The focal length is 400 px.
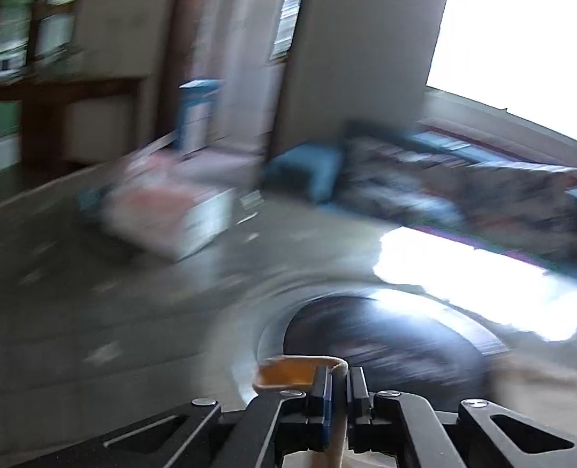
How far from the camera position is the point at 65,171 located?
2.297 m

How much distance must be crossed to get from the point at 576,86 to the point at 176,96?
2798 mm

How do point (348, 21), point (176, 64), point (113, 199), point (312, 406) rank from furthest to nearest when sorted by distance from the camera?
point (176, 64), point (348, 21), point (113, 199), point (312, 406)

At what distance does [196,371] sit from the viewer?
27.7cm

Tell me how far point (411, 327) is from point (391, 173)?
1.554 meters

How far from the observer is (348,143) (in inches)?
76.84

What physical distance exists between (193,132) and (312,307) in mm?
3244

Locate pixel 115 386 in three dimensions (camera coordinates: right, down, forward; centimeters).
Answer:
(-12.4, 10.2, 24.6)

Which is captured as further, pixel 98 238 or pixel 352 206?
pixel 352 206

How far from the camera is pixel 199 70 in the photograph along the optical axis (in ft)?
13.122

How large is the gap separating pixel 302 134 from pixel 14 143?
2.249 metres

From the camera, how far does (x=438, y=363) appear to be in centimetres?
32.9

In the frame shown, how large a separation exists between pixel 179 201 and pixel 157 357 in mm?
194

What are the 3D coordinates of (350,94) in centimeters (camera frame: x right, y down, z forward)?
(31.3, -75.6, 204.1)

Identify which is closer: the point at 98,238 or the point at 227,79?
the point at 98,238

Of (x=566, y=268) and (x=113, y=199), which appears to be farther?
(x=566, y=268)

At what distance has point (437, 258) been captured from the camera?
553 millimetres

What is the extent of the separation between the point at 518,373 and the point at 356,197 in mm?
1436

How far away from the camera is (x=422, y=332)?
0.374 metres

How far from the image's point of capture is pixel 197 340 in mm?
310

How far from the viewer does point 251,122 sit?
4.363m

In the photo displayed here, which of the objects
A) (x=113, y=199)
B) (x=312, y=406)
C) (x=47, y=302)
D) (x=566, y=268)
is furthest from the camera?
(x=566, y=268)

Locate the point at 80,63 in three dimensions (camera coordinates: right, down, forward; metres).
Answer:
(-1.406, -1.161, 2.230)
